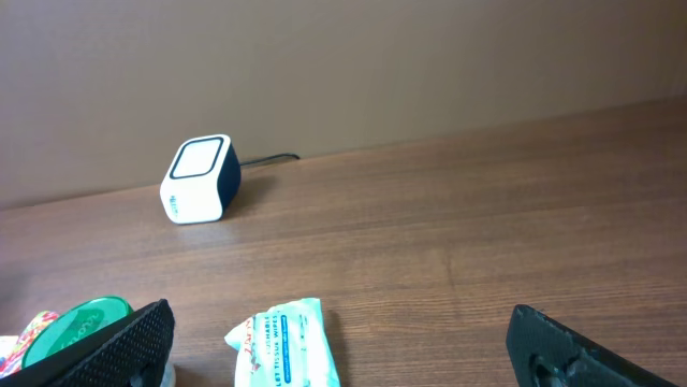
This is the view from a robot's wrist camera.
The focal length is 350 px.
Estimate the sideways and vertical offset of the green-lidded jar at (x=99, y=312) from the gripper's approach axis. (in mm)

left 170 / down 106

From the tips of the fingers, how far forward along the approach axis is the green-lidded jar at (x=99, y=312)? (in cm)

11.2

